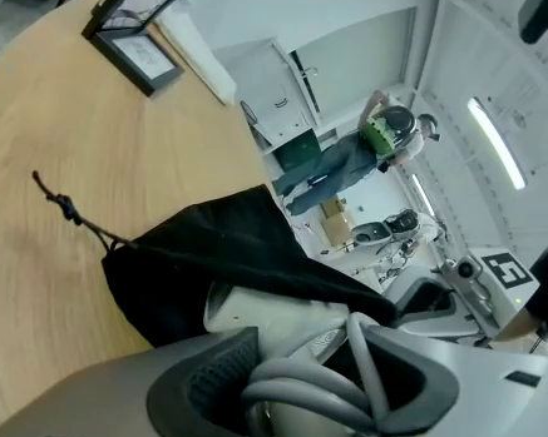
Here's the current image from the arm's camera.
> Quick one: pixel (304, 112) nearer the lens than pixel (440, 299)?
No.
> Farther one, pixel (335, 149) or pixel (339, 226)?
pixel (339, 226)
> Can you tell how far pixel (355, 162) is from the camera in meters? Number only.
1.37
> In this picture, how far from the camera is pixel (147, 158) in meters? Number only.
0.17
